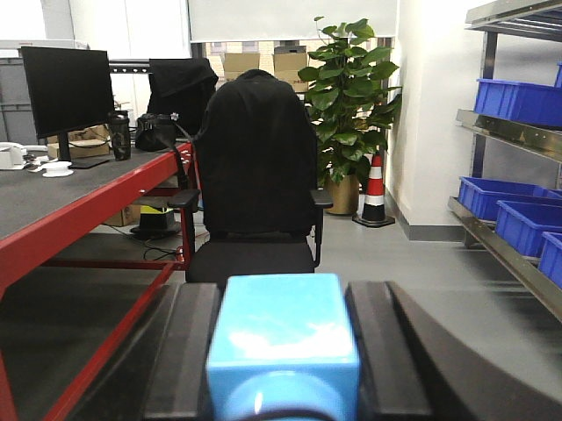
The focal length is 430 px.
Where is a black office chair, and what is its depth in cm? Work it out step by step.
Location: (255, 174)
Endpoints: (200, 175), (316, 183)
Span in pixels = √((316 − 200)² + (183 − 175)²) = 116 px
Physical span ≈ 50.7 cm
Distance from the camera = focal length × physical span ÷ span in pixels = 430 × 50.7 ÷ 116 = 187.9 cm
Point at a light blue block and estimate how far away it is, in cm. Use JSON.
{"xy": [284, 338], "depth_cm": 8.4}
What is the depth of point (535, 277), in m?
1.625
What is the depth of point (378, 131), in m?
3.113
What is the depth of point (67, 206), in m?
1.222
